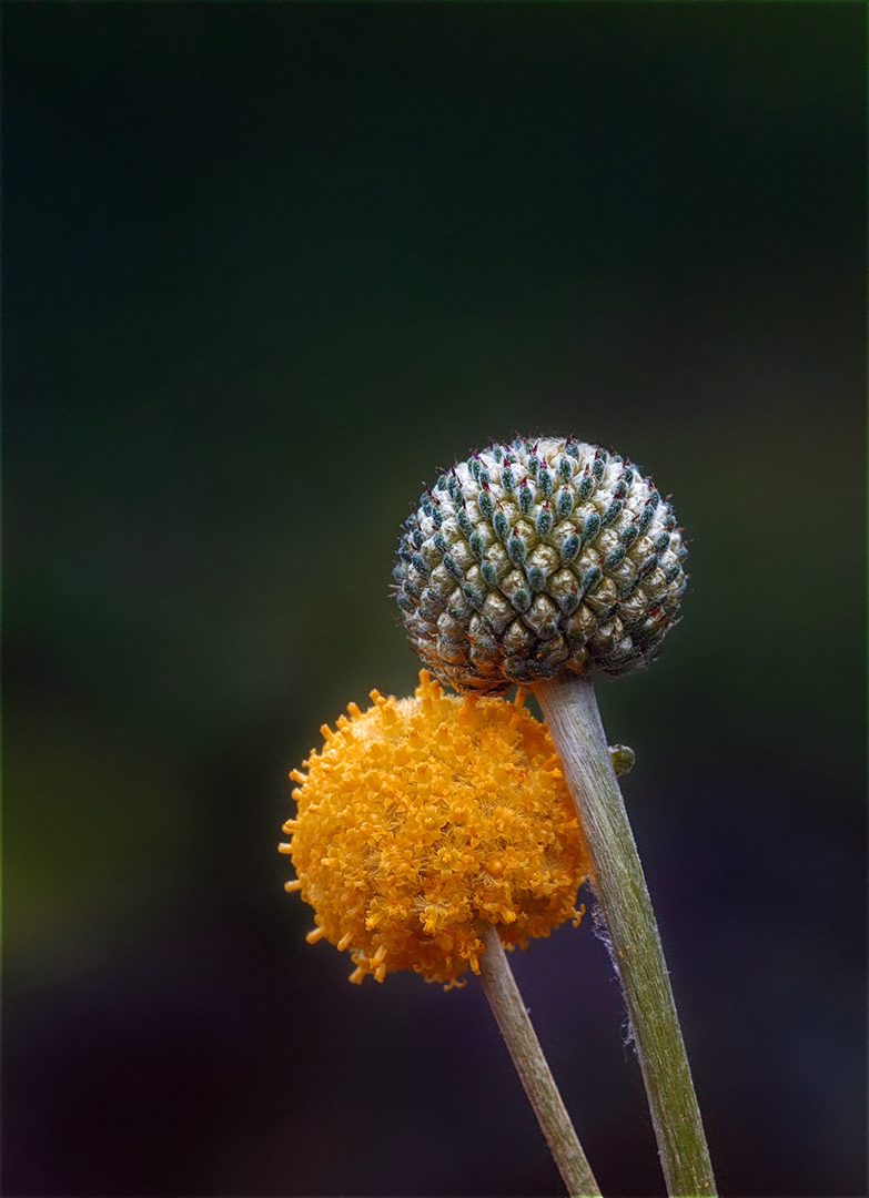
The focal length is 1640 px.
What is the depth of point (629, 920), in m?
0.072
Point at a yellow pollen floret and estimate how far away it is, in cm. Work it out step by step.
Pixel: (435, 833)
Edges: (301, 895), (559, 773)
Span in pixels = √((559 − 301)² + (895 − 773)²) = 285 px
Physical span ≈ 1.3 cm
Distance = focal length × physical span / span in pixels = 1640 × 1.3 / 285 = 7.5 cm
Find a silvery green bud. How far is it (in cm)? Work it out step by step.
Pixel: (539, 567)
Edges: (395, 596), (680, 536)
Span in pixels = √((680 − 395)² + (596 − 536)²) = 291 px
Physical span ≈ 1.3 cm
Distance = focal length × physical span / span in pixels = 1640 × 1.3 / 291 = 7.3 cm
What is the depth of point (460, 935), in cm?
7.4
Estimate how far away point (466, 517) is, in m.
0.072
